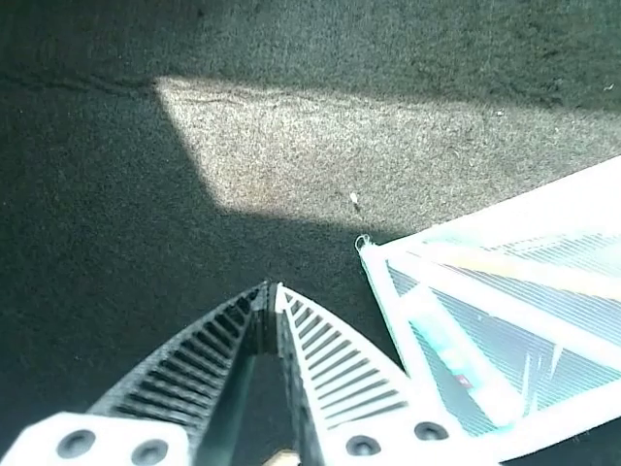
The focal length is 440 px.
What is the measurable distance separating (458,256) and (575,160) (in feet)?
0.290

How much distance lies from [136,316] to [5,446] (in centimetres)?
10.4

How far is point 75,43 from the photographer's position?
0.292m

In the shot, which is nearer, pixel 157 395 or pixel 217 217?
pixel 157 395

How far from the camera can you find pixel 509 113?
0.859 ft

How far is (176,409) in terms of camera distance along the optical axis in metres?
0.084

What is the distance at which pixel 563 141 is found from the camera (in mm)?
257

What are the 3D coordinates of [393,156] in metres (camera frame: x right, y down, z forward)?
(0.049, -0.046, 0.263)

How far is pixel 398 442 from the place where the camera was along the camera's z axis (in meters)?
0.073

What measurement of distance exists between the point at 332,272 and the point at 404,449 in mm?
185

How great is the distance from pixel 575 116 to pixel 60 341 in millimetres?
331

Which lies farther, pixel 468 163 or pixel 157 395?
pixel 468 163

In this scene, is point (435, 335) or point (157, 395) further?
point (435, 335)

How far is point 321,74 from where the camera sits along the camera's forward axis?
27.4 cm

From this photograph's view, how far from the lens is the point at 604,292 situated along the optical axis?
9.52 inches

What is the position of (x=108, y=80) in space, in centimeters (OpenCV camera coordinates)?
(-13.2, -10.0, 28.6)

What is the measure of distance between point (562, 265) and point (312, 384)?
20.8 cm

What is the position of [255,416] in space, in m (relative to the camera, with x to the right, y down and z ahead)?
(-0.031, 0.102, 0.246)

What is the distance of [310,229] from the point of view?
26.1 cm

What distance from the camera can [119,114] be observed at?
11.06 inches
